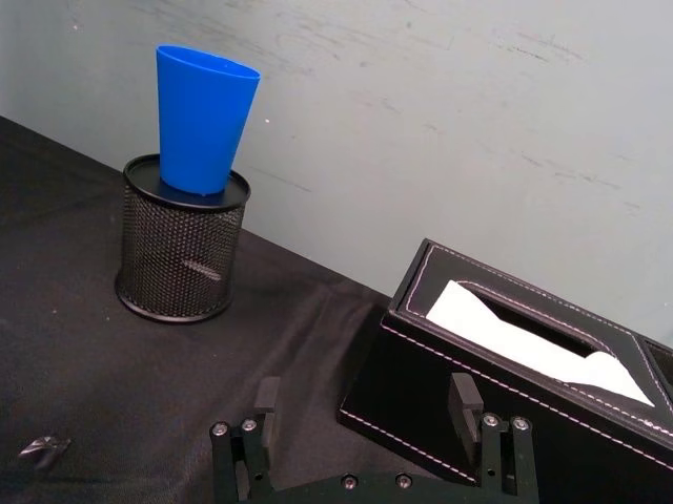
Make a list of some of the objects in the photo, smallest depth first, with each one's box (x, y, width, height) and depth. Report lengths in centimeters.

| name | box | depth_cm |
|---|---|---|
| black leather tissue box | [338, 240, 335, 263] | 21.3 |
| blue plastic cup | [157, 45, 103, 150] | 24.0 |
| white tissue | [427, 280, 227, 127] | 25.5 |
| black mesh pen holder | [116, 154, 134, 168] | 26.9 |

